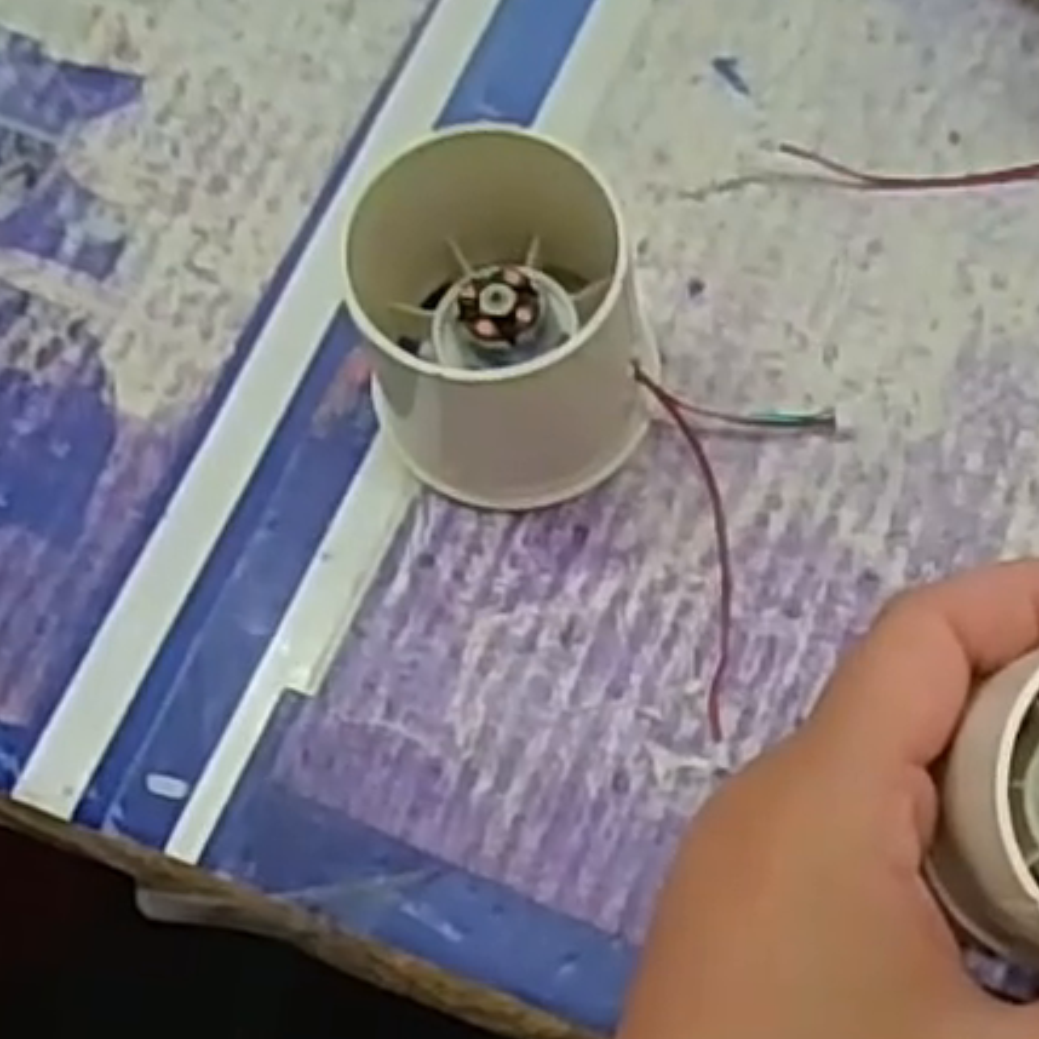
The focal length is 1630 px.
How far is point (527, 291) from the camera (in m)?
0.282
